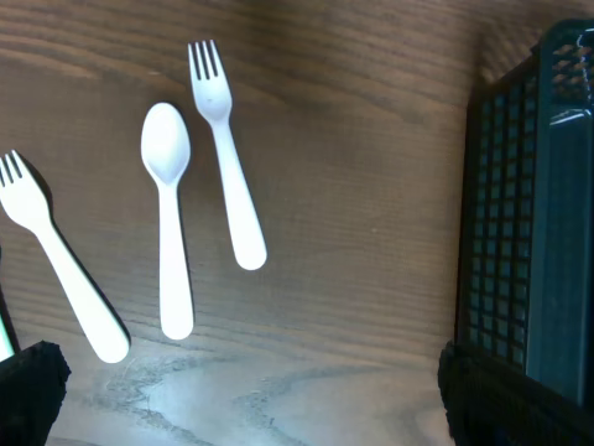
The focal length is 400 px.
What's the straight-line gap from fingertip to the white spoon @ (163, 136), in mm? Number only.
209
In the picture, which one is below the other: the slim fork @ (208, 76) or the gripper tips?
the gripper tips
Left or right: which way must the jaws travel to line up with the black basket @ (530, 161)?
right
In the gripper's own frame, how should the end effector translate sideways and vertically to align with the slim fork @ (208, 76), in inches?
1.1 to the left; 1.6 up
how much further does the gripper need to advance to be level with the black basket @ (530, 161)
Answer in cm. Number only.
14.9
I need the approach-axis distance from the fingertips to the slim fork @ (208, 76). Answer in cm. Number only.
22.8
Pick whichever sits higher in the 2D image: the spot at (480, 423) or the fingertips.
the fingertips
